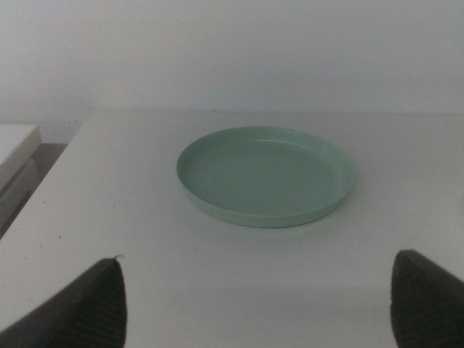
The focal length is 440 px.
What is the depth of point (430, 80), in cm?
62.1
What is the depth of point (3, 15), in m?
0.560
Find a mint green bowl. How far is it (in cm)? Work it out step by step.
Location: (267, 175)
Edge pixels: (179, 177), (354, 177)
Size in the image = 354 - 179 = 175 px
True size: about 18.4 cm
Depth = focal length * true size / size in the image = 440 * 18.4 / 175 = 46.3 cm
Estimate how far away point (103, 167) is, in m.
0.495
